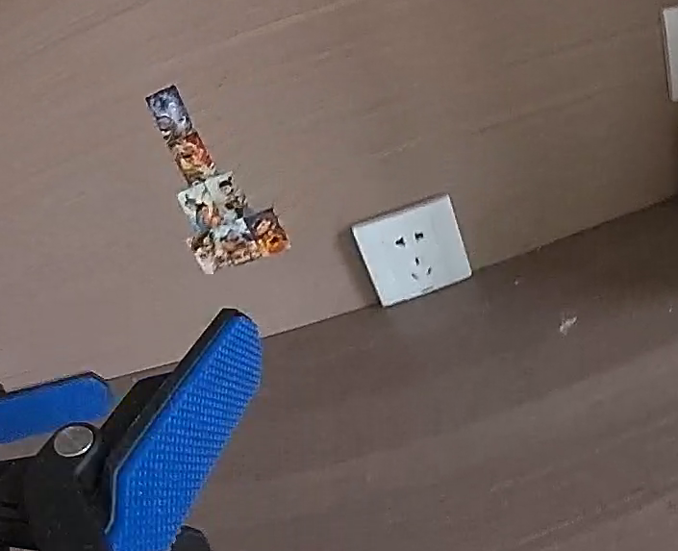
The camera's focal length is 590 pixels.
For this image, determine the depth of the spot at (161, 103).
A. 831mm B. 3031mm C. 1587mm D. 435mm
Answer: D
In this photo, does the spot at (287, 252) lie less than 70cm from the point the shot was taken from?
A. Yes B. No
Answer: A
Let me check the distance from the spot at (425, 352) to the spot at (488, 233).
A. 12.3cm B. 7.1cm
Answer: A
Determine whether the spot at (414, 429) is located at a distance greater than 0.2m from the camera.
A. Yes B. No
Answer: A
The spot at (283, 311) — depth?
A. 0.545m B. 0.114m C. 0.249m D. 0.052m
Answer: A
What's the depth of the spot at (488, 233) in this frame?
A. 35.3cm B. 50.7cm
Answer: B
